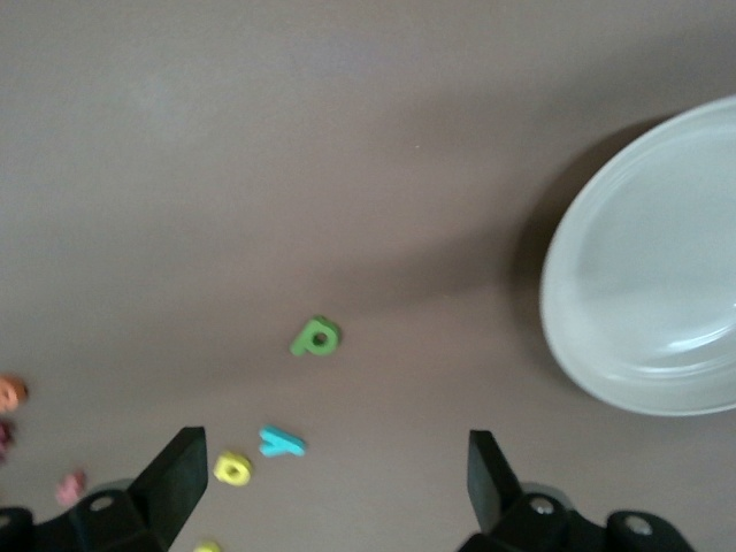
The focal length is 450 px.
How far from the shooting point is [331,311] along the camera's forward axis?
0.998 ft

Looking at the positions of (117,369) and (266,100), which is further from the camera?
(117,369)

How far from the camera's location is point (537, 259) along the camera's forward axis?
282 mm

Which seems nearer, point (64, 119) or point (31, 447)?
point (64, 119)

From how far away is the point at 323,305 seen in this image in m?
0.303

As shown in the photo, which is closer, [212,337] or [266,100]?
[266,100]

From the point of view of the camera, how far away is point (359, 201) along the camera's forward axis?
27.5 cm

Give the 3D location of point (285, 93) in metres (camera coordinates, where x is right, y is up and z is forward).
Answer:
(-0.049, 0.105, 0.253)

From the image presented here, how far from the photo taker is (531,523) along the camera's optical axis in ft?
0.323

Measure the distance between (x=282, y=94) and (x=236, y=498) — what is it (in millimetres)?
325

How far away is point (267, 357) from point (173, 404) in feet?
0.298

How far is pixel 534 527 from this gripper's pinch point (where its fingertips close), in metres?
0.082

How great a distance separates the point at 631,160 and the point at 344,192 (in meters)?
0.164

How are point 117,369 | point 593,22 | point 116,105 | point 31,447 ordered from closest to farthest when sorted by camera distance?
1. point 593,22
2. point 116,105
3. point 117,369
4. point 31,447

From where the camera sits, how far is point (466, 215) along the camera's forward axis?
0.899ft

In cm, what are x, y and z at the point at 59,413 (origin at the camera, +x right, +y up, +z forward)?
(-24.9, -10.8, 35.1)

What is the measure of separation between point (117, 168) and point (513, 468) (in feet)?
1.166

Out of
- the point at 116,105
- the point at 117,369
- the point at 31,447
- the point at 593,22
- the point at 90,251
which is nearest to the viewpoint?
the point at 593,22

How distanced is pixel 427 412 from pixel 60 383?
0.282 m

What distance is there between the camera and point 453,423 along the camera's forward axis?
1.101ft

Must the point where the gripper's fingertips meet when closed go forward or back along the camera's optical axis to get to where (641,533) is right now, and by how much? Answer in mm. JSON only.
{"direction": "back", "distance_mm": 71}

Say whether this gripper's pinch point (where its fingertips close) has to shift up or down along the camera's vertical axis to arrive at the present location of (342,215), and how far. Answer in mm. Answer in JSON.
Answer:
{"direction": "up", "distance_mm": 99}

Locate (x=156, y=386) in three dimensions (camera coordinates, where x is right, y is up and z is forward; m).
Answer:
(-0.163, -0.083, 0.337)

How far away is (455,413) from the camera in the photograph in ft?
1.088

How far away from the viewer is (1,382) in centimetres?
33.3

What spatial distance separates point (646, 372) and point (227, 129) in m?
0.315

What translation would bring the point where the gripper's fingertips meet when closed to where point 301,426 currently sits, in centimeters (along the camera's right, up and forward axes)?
(-4.3, -5.5, 18.0)
